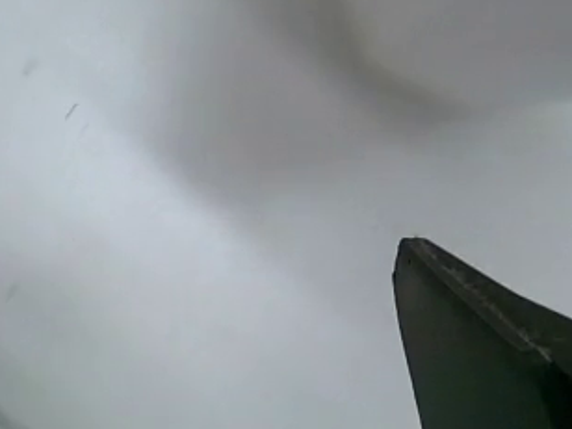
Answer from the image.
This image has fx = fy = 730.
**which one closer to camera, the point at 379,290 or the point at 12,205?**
the point at 12,205

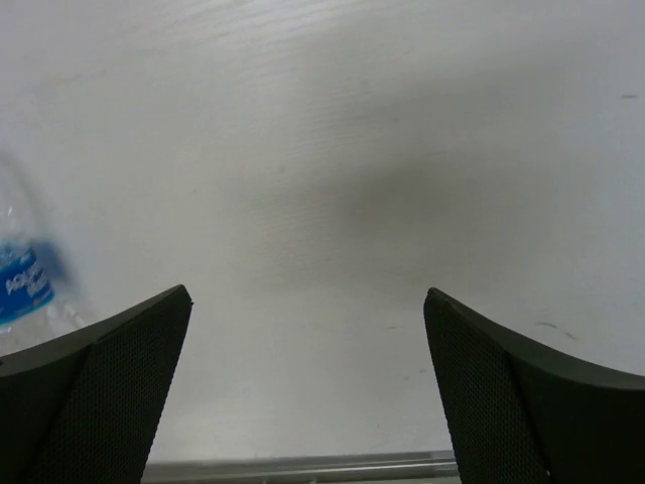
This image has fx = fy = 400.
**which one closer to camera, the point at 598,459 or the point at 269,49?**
the point at 598,459

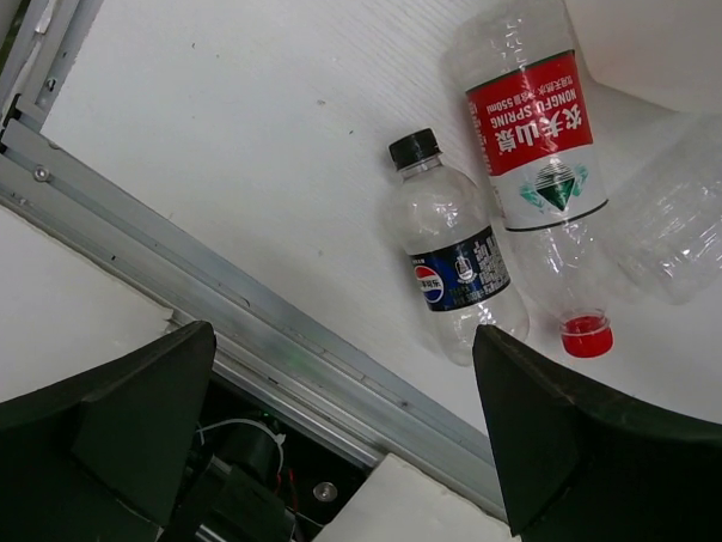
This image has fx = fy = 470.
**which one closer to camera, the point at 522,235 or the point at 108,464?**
the point at 108,464

